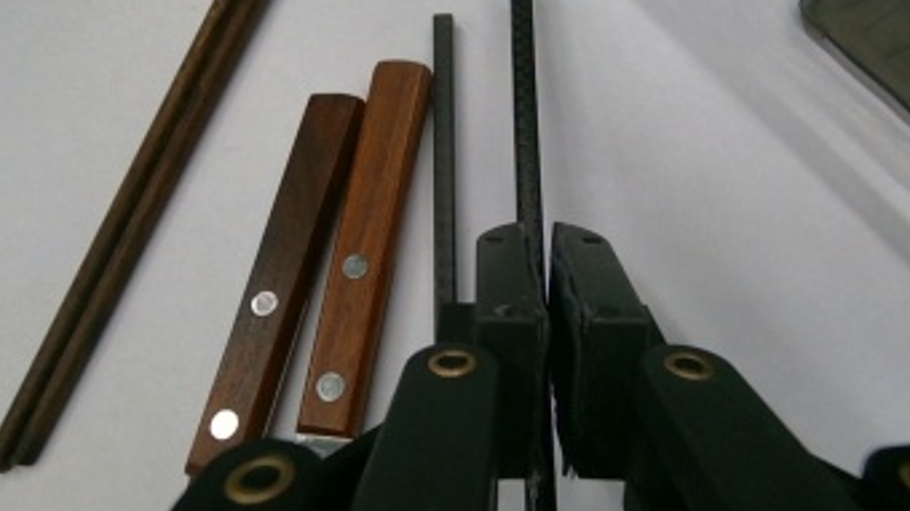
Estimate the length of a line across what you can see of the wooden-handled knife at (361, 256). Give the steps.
True span ≈ 1.3 cm
Opposite edges: (335, 251), (390, 262)
Apparent span = √((390 − 335)² + (262 − 251)²) = 56 px
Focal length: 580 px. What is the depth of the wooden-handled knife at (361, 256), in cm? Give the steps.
Distance from the camera = focal length × true span ÷ apparent span = 580 × 1.3 ÷ 56 = 13.5 cm
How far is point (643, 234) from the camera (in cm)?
14.0
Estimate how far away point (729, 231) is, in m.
0.138
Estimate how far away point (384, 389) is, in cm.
13.0
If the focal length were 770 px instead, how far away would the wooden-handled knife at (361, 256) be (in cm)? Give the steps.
Distance from the camera = focal length × true span ÷ apparent span = 770 × 1.3 ÷ 56 = 17.9 cm
